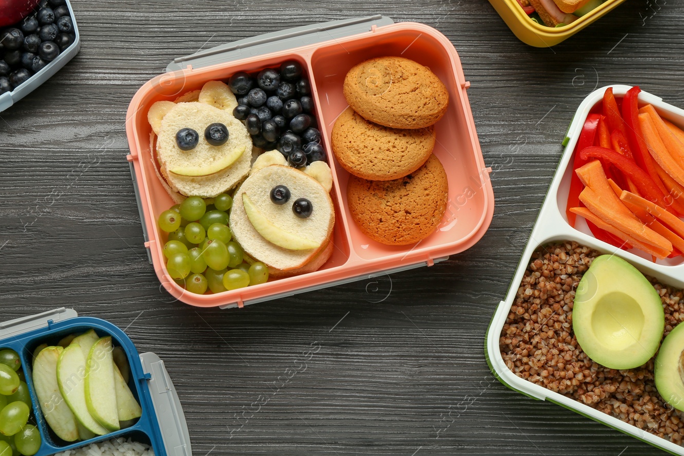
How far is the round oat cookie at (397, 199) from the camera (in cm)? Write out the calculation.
Opposite edges: (347, 197), (447, 197)
Actual span ≈ 6.3 cm
Span in pixels = 447 − 347 = 100 px
Focal length ≈ 1410 px
Distance = focal length × actual span / span in pixels = 1410 × 6.3 / 100 = 88.8 cm
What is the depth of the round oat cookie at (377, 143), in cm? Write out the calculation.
Opposite edges: (331, 132), (430, 155)
Actual span ≈ 6.3 cm
Span in pixels = √((430 − 331)² + (155 − 132)²) = 102 px
Distance = focal length × actual span / span in pixels = 1410 × 6.3 / 102 = 87.1 cm
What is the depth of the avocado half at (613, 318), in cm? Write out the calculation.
Opposite edges: (615, 255), (616, 369)
Actual span ≈ 7.0 cm
Span in pixels = √((616 − 615)² + (369 − 255)²) = 114 px
Distance = focal length × actual span / span in pixels = 1410 × 7.0 / 114 = 86.6 cm
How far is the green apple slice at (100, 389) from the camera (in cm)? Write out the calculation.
Opposite edges: (100, 337), (109, 431)
Actual span ≈ 5.6 cm
Span in pixels = √((109 − 100)² + (431 − 337)²) = 94 px
Distance = focal length × actual span / span in pixels = 1410 × 5.6 / 94 = 84.0 cm
